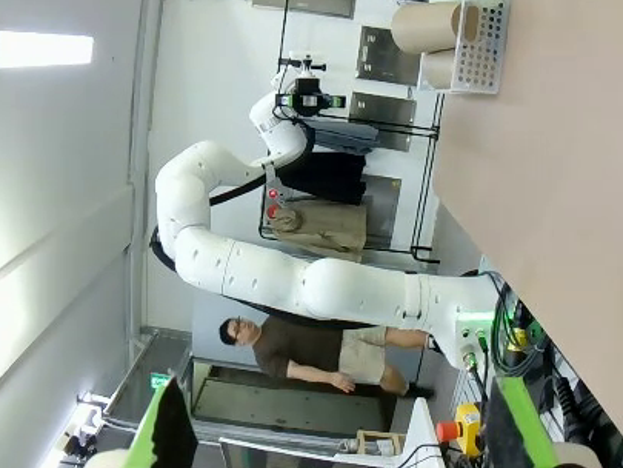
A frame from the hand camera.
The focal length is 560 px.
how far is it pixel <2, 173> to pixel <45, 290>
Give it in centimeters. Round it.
81 cm.
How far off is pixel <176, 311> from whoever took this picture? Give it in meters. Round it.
4.46 m.
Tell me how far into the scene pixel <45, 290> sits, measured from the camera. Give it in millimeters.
2818 mm.
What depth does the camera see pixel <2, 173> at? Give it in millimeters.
2247 mm.
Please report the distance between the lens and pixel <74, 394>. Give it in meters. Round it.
3.42 m.
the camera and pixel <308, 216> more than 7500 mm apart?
No.
